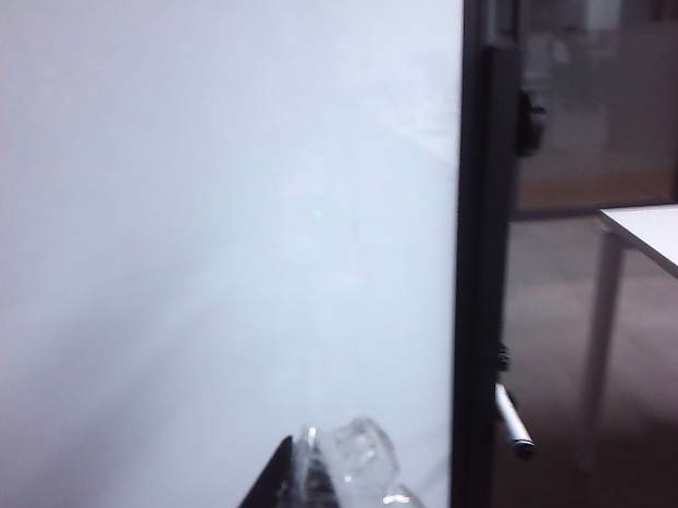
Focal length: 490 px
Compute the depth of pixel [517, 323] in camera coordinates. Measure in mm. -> 1969 millimeters
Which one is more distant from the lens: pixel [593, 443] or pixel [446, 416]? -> pixel [593, 443]
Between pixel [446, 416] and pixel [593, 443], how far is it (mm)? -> 1122 millimeters
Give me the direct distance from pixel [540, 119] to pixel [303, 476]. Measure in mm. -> 325 millimeters
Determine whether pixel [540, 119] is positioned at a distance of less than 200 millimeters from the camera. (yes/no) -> no
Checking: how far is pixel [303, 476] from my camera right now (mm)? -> 81 millimeters
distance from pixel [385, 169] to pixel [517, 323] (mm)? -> 1774 millimeters
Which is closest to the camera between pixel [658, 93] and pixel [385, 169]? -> pixel [385, 169]
